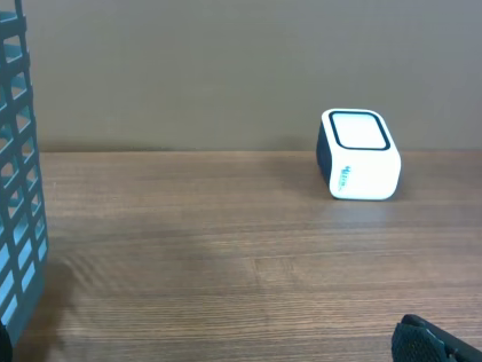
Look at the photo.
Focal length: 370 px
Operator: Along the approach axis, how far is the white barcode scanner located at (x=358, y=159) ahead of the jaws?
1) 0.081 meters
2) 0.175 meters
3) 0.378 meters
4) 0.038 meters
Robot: 3) 0.378 meters
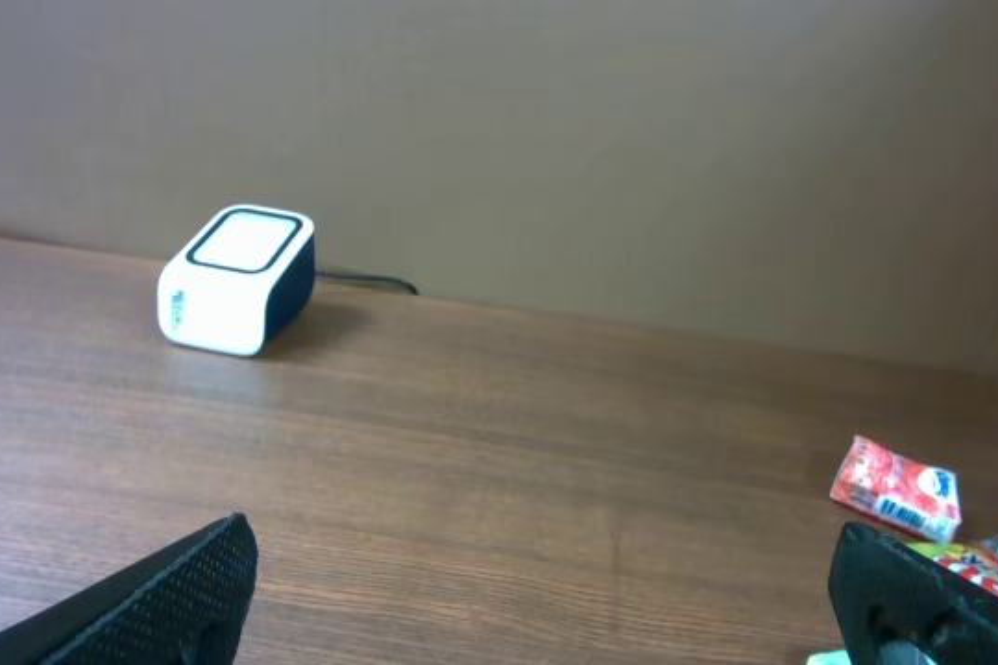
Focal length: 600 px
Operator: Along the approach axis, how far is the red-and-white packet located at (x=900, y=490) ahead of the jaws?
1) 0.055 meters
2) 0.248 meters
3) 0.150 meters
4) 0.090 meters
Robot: 2) 0.248 meters
